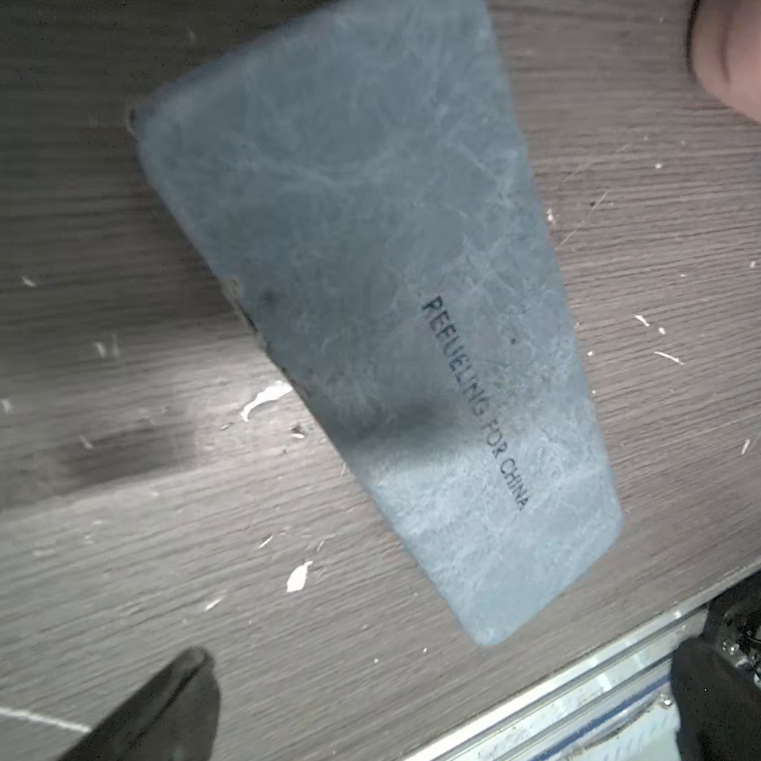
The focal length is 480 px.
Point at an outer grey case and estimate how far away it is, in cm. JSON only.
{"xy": [336, 163], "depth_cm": 8.1}
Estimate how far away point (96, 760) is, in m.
0.067
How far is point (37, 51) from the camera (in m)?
0.085
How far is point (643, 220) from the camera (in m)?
0.164
